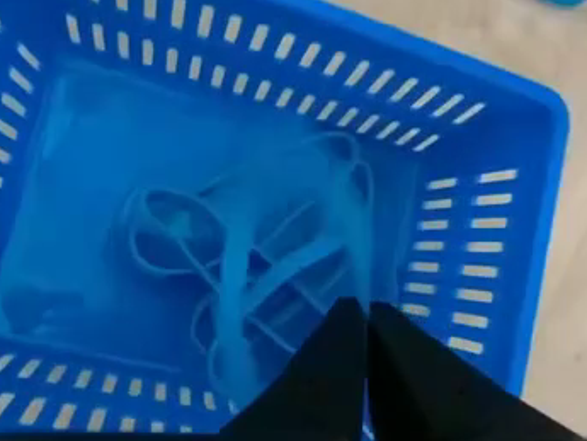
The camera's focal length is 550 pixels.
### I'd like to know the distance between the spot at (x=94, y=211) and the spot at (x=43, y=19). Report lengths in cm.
5.7 centimeters

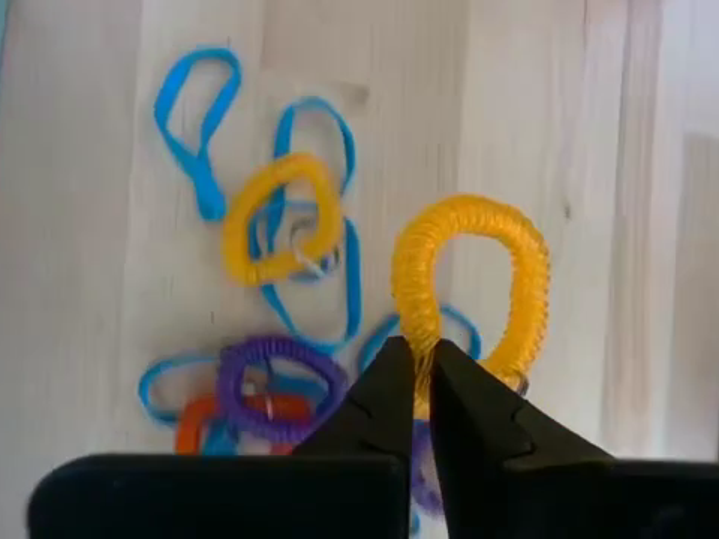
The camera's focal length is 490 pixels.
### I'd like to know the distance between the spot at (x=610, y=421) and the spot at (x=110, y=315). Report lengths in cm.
25.5 centimeters

